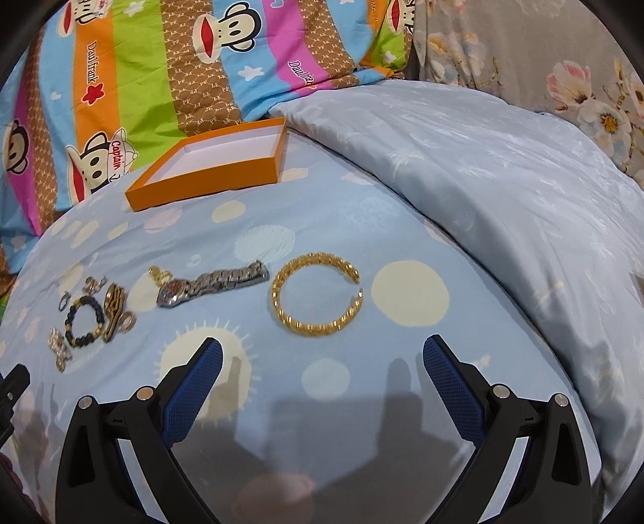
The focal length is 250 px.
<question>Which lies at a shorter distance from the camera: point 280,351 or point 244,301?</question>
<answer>point 280,351</answer>
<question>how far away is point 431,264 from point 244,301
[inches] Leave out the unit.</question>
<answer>5.3</answer>
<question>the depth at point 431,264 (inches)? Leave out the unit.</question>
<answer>6.7</answer>
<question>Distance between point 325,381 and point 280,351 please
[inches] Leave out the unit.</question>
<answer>1.2</answer>
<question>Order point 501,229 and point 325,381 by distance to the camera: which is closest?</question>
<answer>point 325,381</answer>
